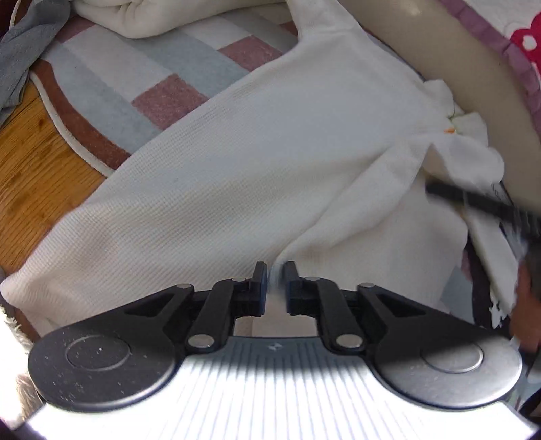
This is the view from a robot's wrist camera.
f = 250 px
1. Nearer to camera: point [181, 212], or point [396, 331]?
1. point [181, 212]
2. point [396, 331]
2.
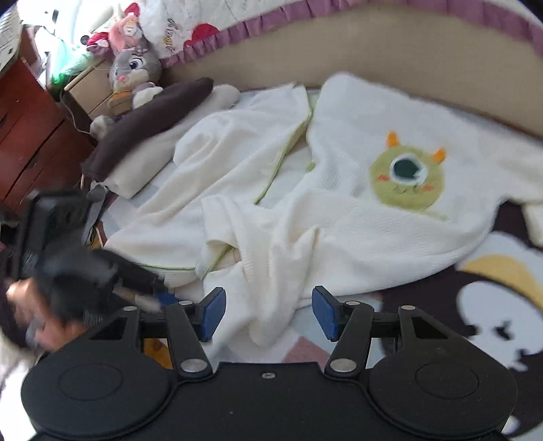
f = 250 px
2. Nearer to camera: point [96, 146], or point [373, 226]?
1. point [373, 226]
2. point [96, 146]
1.
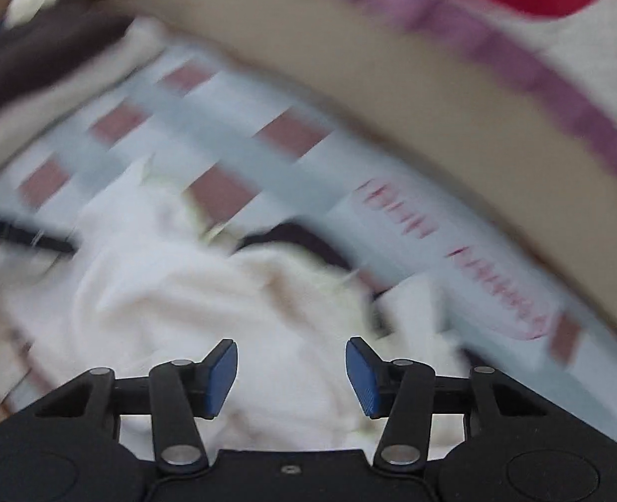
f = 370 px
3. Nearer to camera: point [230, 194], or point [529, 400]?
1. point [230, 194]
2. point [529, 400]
2.
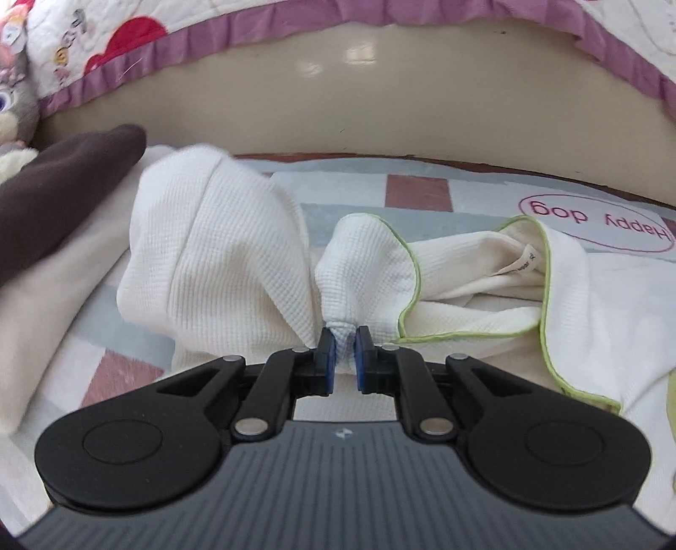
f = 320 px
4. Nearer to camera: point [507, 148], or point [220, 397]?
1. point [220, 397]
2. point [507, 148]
1.
